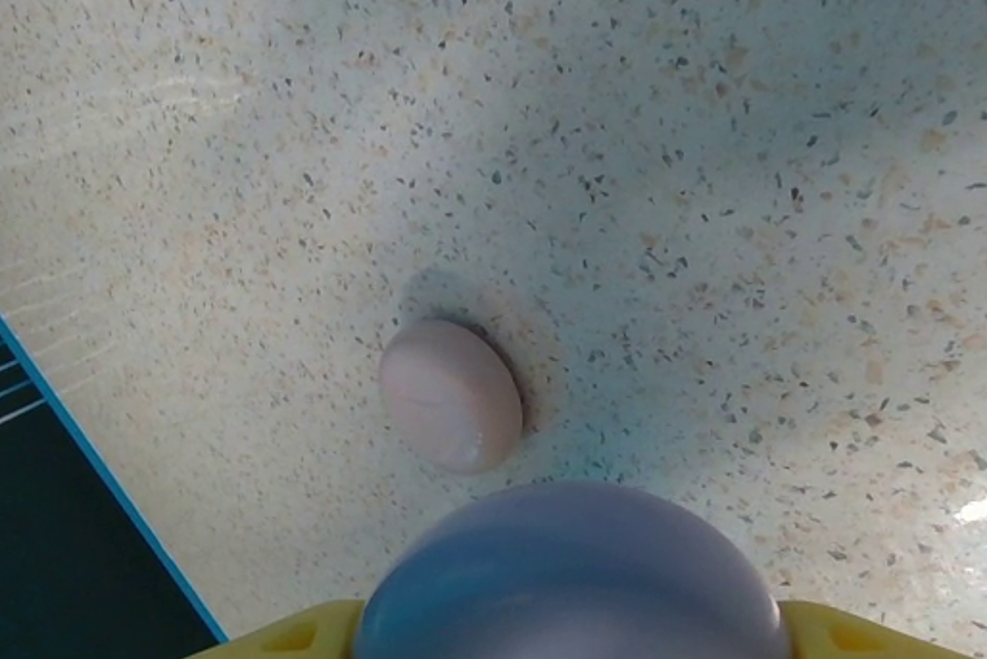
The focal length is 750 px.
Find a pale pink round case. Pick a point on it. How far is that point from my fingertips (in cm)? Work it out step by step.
Where the fingertips would meet: pixel (574, 646), depth ≈ 9.3 cm
Pale pink round case: pixel (450, 394), depth ≈ 21.1 cm
Forward = object depth - fingertip depth = 21.1 - 9.3 = 11.8 cm
Right of the fingertips ≈ -3.3 cm
Down from the fingertips ≈ -2.7 cm
Distance = √(forward² + right² + down²) = √(11.8² + (-3.3)² + (-2.7)²) = 12.5 cm
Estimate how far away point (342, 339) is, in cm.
27.0
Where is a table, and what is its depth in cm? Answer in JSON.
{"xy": [196, 379], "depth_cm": 36.9}
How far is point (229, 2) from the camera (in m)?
0.220
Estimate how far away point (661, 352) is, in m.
0.184
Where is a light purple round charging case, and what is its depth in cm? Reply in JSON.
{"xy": [573, 646], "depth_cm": 7.4}
